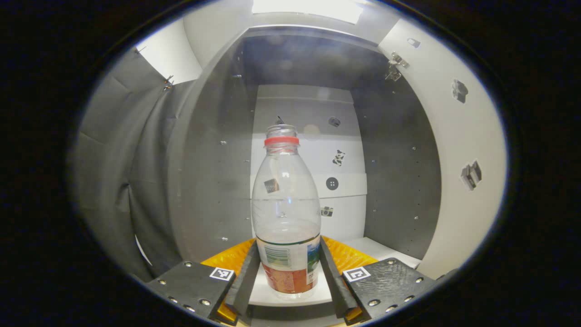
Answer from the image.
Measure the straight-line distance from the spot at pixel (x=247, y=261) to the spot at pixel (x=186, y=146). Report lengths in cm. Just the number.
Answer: 13.2
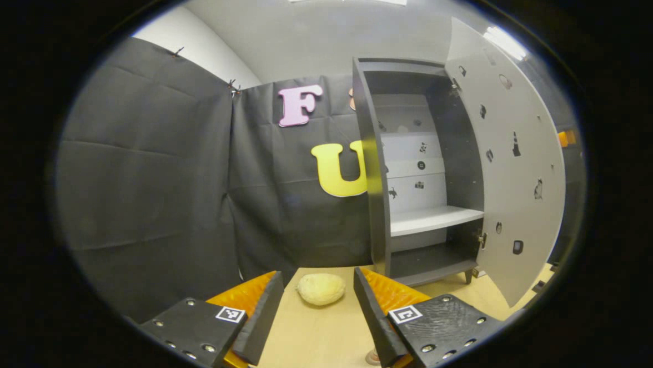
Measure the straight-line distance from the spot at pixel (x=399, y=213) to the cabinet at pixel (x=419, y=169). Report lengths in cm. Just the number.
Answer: 24.8
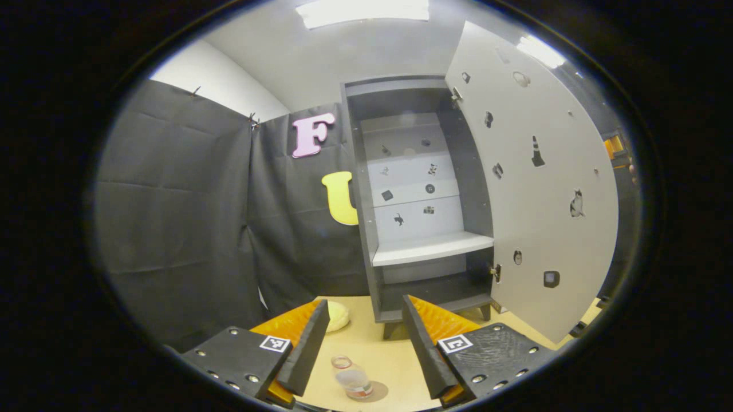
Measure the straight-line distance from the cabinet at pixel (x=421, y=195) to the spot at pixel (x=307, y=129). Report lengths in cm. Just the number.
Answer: 85.8
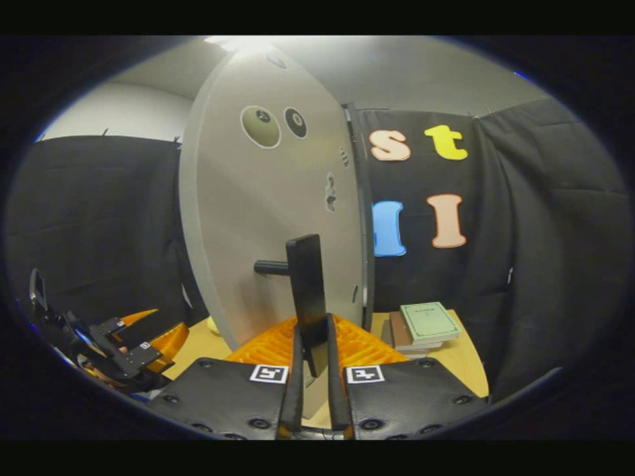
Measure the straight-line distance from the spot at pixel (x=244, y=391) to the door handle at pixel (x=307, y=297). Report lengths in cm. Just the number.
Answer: 6.9
